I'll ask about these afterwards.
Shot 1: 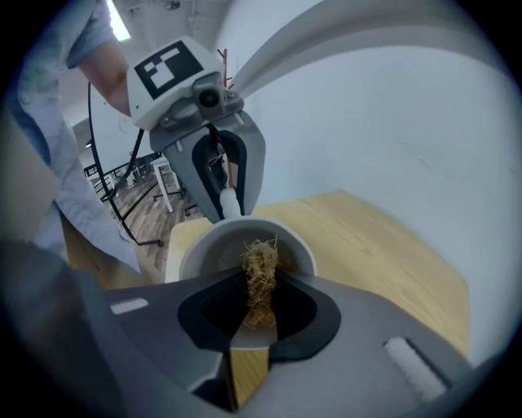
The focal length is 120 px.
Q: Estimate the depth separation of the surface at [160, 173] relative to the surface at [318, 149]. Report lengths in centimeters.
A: 71 cm
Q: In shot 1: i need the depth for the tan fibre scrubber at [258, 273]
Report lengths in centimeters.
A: 9 cm
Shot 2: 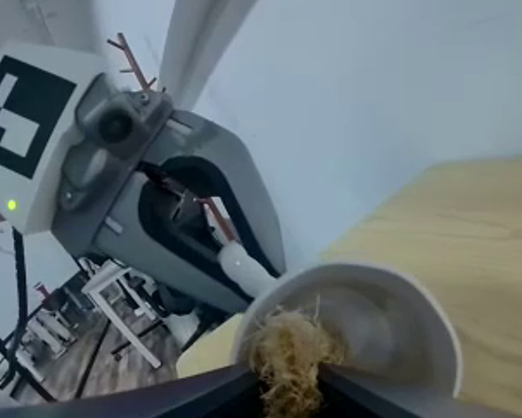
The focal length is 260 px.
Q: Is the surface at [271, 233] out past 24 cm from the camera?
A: no
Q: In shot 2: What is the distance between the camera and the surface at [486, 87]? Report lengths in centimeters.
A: 33 cm
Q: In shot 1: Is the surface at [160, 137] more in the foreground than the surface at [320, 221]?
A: yes
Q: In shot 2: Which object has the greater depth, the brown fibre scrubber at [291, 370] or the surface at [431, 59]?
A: the surface at [431, 59]
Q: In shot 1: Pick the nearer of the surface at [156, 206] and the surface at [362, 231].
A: the surface at [362, 231]
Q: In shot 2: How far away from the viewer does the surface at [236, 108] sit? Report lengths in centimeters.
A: 104 cm
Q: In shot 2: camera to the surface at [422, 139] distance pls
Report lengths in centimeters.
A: 49 cm
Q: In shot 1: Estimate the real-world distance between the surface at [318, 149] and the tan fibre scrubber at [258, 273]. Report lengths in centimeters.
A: 60 cm
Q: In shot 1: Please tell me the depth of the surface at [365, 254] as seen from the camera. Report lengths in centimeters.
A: 20 cm
